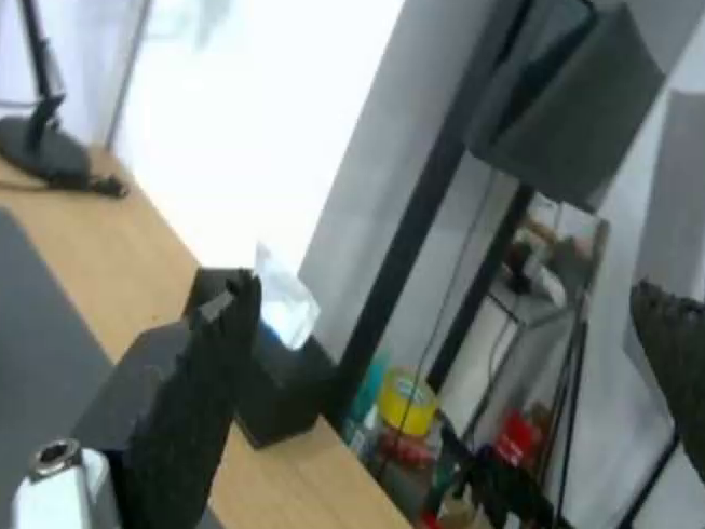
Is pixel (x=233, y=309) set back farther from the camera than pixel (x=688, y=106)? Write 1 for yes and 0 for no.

0

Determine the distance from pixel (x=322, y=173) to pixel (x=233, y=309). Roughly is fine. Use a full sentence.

The distance of pixel (x=322, y=173) from pixel (x=233, y=309) is about 0.7 meters.

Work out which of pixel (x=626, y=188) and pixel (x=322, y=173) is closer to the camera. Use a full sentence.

Pixel (x=626, y=188) and pixel (x=322, y=173) differ in depth, and the closer of them is pixel (x=322, y=173).

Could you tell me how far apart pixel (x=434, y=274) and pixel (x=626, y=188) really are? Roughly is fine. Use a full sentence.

Measured in 3D, the distance from pixel (x=434, y=274) to pixel (x=626, y=188) is 1.8 meters.

